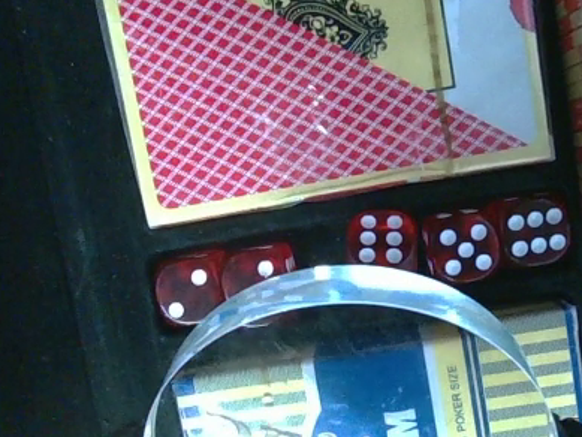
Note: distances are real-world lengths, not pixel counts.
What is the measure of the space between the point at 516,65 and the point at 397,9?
0.027 metres

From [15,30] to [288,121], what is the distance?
0.078 meters

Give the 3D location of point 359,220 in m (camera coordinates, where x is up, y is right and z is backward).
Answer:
(-0.001, 0.016, -0.133)

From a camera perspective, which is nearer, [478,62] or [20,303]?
[478,62]

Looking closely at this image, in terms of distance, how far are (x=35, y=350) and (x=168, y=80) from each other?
76mm

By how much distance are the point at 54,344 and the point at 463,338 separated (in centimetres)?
11.4

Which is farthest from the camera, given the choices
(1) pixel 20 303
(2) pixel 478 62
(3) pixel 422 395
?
(1) pixel 20 303

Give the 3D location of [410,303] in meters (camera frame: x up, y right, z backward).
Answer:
(-0.012, 0.017, -0.080)

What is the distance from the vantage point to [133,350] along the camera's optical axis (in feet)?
0.505

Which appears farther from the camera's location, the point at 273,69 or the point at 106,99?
the point at 106,99

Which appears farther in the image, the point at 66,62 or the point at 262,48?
the point at 66,62

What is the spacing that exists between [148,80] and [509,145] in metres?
0.079

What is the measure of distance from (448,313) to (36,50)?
127mm

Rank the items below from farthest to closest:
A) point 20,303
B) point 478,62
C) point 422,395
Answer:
point 20,303 → point 478,62 → point 422,395

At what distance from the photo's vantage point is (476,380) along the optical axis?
0.078m

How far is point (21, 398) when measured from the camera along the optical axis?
0.148 metres

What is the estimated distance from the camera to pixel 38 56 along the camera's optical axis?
6.10 inches

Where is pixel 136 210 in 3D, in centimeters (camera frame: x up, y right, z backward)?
(0.2, -3.5, -13.7)

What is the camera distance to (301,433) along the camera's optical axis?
0.082m

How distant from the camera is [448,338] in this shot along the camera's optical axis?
0.257ft

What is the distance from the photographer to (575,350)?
0.403 feet

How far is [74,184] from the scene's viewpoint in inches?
6.14

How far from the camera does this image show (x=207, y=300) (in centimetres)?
13.7
